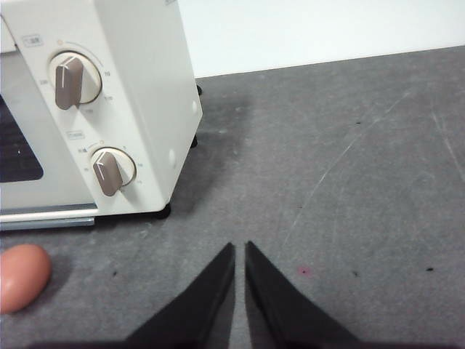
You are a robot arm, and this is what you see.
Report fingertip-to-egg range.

I'd put it at 21.8 cm.

